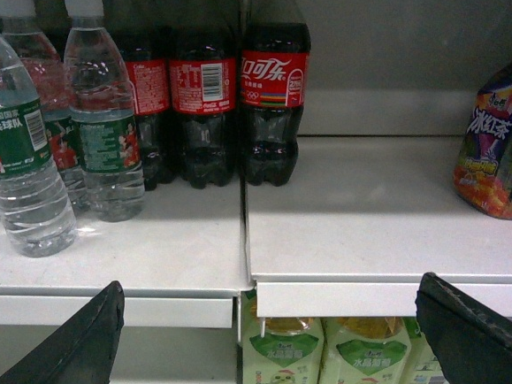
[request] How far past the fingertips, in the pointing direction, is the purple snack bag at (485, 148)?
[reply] 0.291 m
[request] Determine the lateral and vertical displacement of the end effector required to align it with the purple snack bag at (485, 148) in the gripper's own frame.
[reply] Right 0.259 m; down 0.063 m
